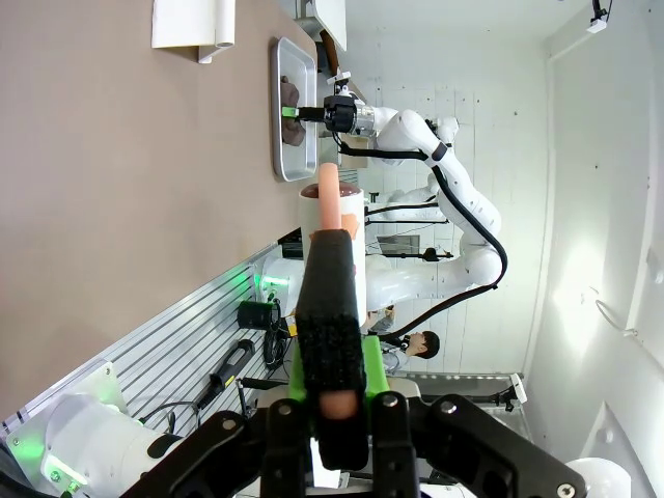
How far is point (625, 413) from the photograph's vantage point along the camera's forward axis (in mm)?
1847

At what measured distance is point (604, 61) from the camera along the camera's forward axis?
6.449 feet

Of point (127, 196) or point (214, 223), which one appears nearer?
point (127, 196)

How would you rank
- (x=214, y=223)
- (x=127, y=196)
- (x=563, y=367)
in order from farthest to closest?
(x=563, y=367), (x=214, y=223), (x=127, y=196)

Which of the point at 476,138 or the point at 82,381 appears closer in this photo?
the point at 82,381

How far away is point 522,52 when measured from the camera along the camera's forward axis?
306.3 cm

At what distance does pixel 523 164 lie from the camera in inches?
135.87

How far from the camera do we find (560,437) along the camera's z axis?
2859 millimetres

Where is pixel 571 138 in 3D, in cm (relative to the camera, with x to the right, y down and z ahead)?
(212.3, -118.8, 283.5)

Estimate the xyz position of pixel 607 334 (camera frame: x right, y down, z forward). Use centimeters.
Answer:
(198.4, 48.9, 225.0)

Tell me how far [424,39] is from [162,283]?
384.6 centimetres

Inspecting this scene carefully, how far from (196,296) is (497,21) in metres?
3.580

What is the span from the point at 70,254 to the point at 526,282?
4242 millimetres

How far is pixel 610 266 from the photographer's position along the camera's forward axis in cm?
225.8

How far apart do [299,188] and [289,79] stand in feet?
1.004

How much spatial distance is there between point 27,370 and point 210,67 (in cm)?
51.2

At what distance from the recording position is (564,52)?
8.519ft

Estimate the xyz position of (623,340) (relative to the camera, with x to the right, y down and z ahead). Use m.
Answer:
(1.941, 0.495, 2.016)

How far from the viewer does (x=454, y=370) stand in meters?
4.418

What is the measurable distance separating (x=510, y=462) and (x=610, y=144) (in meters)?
2.985

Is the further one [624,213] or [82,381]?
[624,213]

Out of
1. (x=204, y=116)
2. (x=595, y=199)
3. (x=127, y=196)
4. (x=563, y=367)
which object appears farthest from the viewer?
(x=563, y=367)

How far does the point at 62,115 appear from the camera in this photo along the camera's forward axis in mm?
273
